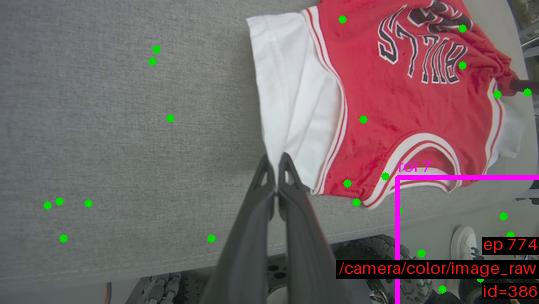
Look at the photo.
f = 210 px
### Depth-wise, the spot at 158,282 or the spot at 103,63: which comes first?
From the camera's viewpoint, the closer of the spot at 158,282 and the spot at 103,63 is the spot at 103,63.

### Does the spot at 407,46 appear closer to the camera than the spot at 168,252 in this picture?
no

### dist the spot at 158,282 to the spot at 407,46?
The distance from the spot at 158,282 to the spot at 407,46 is 49.3 centimeters.

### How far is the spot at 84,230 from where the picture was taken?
From the lens, the spot at 84,230 is about 13.1 centimeters away.

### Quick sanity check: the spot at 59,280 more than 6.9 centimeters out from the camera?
yes

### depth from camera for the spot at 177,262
The range from the camera to the spot at 177,262 is 15.6 centimeters.

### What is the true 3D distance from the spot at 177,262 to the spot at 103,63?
A string stretched from the spot at 177,262 to the spot at 103,63 would measure 15.0 centimeters.

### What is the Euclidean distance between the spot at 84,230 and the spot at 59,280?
Measured in 3D, the distance from the spot at 84,230 to the spot at 59,280 is 3.9 centimeters.

